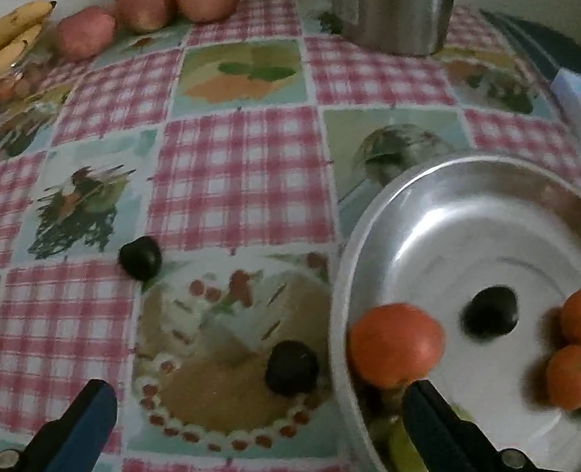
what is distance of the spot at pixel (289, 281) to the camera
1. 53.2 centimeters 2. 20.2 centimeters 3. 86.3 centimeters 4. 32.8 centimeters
2.
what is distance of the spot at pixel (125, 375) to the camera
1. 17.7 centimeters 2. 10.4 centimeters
1.
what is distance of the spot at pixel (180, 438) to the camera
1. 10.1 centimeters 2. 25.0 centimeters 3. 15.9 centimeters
3.
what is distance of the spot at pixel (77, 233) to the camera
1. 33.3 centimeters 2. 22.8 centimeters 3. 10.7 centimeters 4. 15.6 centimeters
2.
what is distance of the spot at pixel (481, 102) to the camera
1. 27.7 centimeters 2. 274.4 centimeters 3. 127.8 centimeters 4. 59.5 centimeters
1.
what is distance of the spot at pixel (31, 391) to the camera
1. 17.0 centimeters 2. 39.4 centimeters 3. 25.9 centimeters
1.
